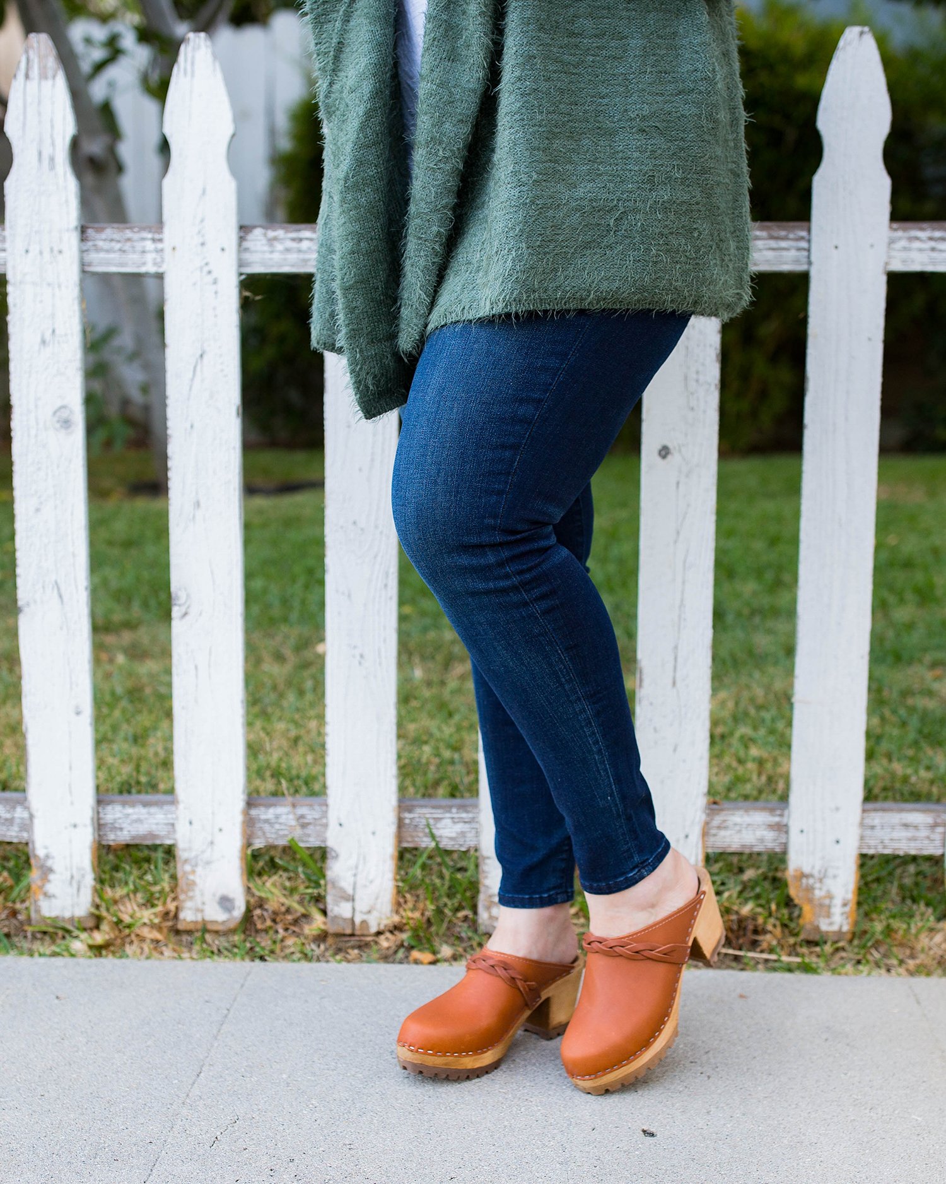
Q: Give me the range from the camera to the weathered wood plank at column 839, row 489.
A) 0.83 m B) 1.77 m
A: B)
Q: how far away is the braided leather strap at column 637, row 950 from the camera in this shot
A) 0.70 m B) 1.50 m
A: B)
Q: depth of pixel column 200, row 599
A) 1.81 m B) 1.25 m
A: A)
